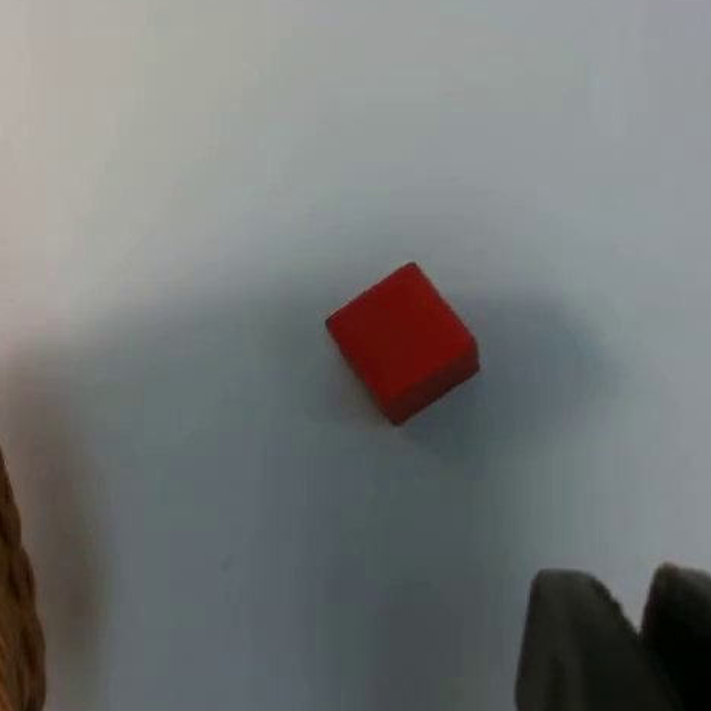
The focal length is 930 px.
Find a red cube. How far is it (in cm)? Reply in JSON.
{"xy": [398, 334], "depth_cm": 41.5}
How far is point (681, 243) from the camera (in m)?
0.447
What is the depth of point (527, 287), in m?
0.459
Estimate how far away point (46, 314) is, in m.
0.524
